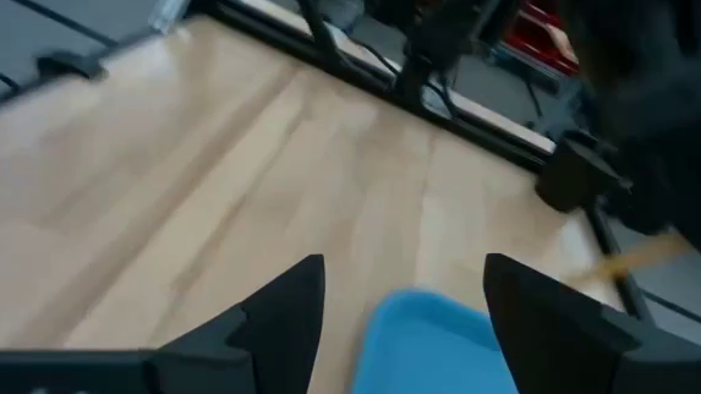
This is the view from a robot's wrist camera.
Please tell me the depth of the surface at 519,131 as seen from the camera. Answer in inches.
30
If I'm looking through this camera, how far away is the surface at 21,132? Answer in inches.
14
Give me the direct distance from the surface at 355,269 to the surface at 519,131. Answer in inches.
21
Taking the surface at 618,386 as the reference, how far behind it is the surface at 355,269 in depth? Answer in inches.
13
